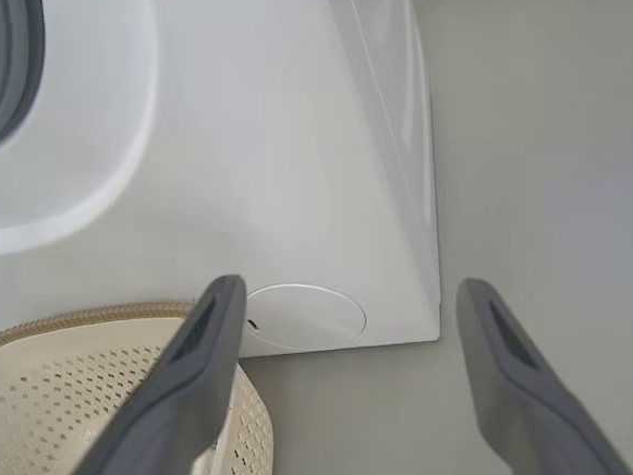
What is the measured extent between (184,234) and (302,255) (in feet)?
0.269

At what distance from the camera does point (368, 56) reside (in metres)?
0.293

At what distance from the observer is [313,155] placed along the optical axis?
300 mm

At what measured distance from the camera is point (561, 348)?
1.398 ft

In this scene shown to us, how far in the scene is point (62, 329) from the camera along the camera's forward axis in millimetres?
473

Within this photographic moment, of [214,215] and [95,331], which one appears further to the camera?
[95,331]

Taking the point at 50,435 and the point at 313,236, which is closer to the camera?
the point at 313,236

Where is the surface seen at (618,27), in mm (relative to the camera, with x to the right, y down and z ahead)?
(375, -261, 636)

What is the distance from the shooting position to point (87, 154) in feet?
1.129

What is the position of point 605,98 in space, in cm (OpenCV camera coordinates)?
(31.8, -15.3, 57.2)

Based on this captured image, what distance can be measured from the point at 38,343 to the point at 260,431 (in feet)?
0.732

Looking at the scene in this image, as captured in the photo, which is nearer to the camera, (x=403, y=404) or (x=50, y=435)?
(x=403, y=404)

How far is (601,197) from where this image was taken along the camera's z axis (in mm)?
498

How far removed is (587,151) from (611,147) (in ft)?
0.075

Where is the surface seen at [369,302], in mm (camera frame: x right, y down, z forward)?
(40, 49, 413)

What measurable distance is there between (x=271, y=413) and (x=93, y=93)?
31.3 cm

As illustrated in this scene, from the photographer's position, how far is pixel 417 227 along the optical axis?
14.45 inches

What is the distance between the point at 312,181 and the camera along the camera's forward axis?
1.037 feet

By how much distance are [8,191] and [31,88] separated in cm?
10.2

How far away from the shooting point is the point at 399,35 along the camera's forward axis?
435 mm

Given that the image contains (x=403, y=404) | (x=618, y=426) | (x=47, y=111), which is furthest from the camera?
(x=403, y=404)

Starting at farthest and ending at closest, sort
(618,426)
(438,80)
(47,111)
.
(438,80) → (618,426) → (47,111)

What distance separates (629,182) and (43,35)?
0.496 m
